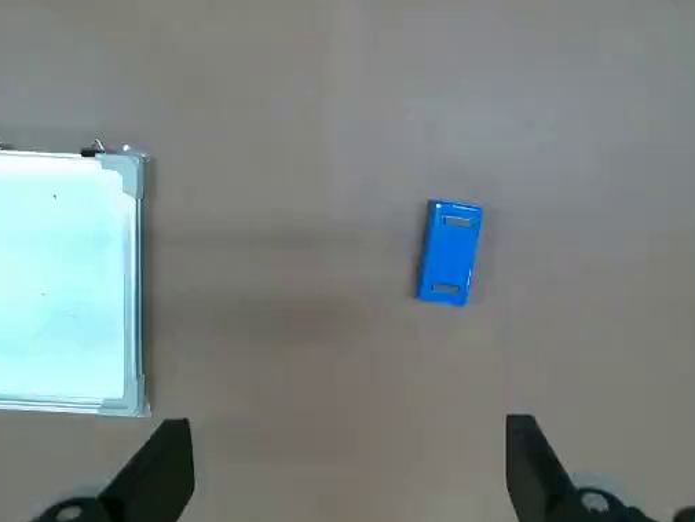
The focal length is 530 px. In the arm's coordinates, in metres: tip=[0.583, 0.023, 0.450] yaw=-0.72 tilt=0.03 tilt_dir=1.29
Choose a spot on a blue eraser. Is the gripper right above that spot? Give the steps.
Blue eraser: at (453, 222)
Spot straight below the gripper: (381, 245)
Error right in the image ≈ 0.076 m
Error up in the image ≈ 0.028 m
Image right, in the arm's axes = (cos(yaw), sin(yaw)) = (cos(-0.72), sin(-0.72)) = (0.752, -0.659)
Image up, in the arm's axes = (-sin(yaw), cos(yaw)) = (0.659, 0.752)
Move = error right × image right + error up × image up = 0.076 × (0.752, -0.659) + 0.028 × (0.659, 0.752) = (0.076, -0.029) m
Goal = tip + move = (0.583, 0.023) + (0.076, -0.029) = (0.659, -0.006) m
Distance to move = √(0.076² + (-0.029)²) = 0.081 m
Lined up (within 0.02 m)? 0.081 ≥ 0.02, so no
